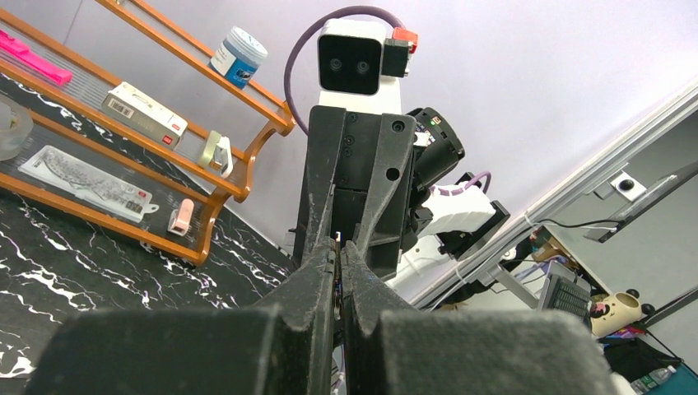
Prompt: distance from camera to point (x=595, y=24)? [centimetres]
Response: 67.5 centimeters

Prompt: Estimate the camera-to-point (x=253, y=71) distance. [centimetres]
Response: 56.7 centimeters

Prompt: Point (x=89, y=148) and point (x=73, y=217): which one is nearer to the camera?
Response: point (x=73, y=217)

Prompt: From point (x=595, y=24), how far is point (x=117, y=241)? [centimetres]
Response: 94.5 centimeters

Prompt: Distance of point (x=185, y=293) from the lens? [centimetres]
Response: 58.7 centimeters

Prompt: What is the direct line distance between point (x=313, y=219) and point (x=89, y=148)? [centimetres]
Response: 63.8 centimeters

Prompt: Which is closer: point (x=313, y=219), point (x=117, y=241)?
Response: point (x=313, y=219)

